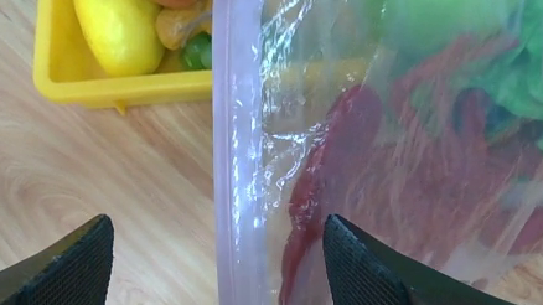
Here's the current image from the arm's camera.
- gripper tip distance to the red lobster at 445,169: 12.3 cm
